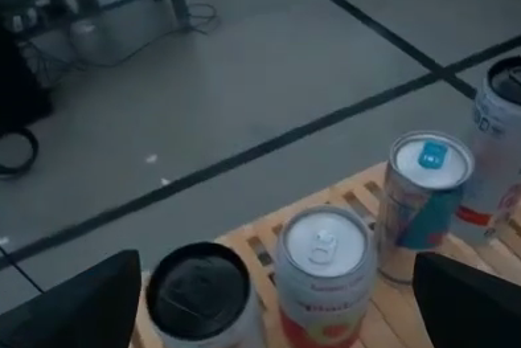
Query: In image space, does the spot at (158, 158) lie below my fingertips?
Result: No
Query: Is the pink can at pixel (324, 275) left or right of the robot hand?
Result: right
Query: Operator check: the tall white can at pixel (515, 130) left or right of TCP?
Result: right
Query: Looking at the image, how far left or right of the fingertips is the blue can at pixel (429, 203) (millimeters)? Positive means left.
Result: -104
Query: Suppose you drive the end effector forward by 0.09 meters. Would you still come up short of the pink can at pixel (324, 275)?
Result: Yes
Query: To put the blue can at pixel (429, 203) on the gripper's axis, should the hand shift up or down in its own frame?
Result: down
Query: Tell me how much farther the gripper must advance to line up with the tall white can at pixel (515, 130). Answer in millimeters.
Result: 176
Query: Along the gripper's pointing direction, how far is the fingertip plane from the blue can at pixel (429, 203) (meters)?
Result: 0.155
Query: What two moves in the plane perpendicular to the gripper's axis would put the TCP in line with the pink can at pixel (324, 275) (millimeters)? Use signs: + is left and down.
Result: [-33, 69]
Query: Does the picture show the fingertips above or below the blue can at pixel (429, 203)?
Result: Below
